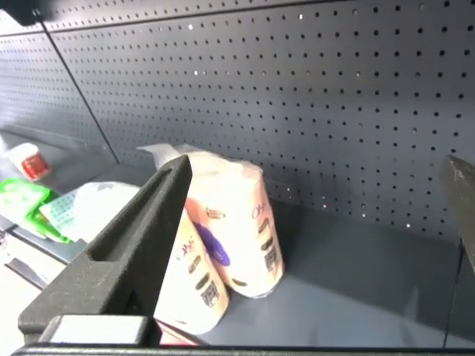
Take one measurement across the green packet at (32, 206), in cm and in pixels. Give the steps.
True size ≈ 8.6 cm
Endpoints: (23, 228), (41, 186)
Size in the image = √((41 - 23)² + (228 - 186)²) = 46 px
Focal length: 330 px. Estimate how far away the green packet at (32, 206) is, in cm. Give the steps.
Distance from the camera = focal length × true size / size in the image = 330 × 8.6 / 46 = 61.7 cm
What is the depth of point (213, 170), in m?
0.413
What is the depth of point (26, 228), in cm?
66.7
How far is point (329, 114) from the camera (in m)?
0.489
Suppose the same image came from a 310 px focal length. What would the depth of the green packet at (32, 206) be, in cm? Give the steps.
Distance from the camera = focal length × true size / size in the image = 310 × 8.6 / 46 = 58.0 cm
